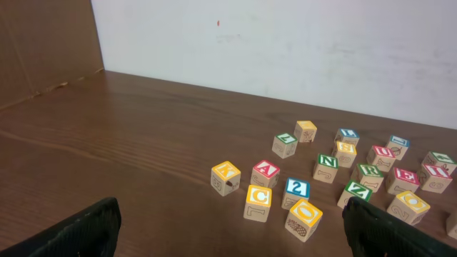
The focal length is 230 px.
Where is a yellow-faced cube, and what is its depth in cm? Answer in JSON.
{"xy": [305, 131], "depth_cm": 43.3}
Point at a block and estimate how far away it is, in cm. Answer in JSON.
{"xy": [305, 214], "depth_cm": 26.5}
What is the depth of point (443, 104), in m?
0.53
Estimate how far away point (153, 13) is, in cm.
58.8
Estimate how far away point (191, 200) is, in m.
0.31
